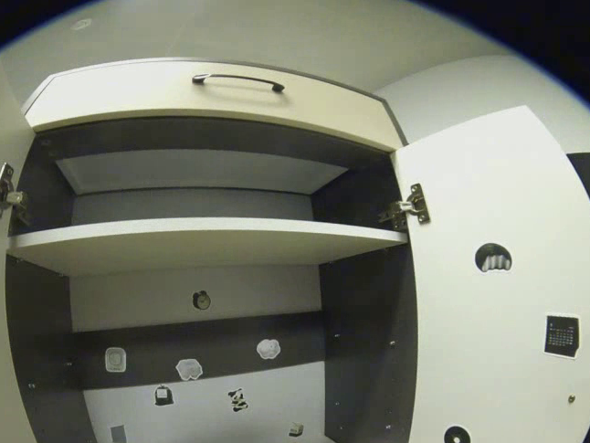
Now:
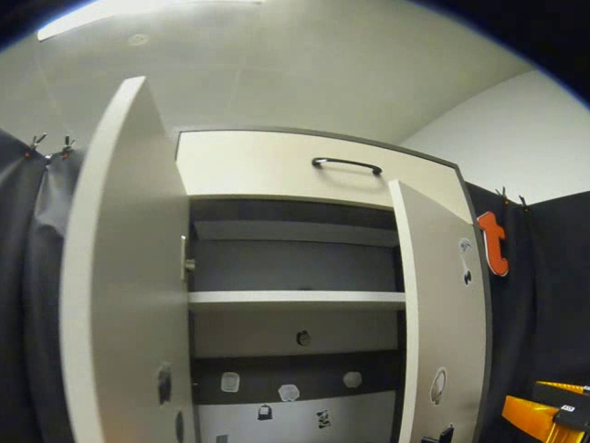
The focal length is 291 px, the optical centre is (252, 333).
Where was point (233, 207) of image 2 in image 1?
[90, 134]
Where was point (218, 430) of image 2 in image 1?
[112, 420]
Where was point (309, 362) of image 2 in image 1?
[211, 329]
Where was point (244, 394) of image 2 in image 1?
[134, 373]
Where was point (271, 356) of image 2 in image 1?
[164, 325]
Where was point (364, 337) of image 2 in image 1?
[279, 296]
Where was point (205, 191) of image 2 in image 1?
[55, 118]
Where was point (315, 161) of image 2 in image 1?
[196, 78]
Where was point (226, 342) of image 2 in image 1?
[108, 311]
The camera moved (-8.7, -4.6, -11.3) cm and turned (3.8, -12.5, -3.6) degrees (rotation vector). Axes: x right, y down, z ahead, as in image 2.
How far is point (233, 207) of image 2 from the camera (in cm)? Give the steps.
Same point in image 1: (90, 134)
Lens distortion: too large to triangulate
Depth by eye ≈ 38.0 cm
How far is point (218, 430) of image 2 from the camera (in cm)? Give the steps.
Same point in image 1: (112, 420)
Lens distortion: too large to triangulate
Depth by eye ≈ 62.8 cm
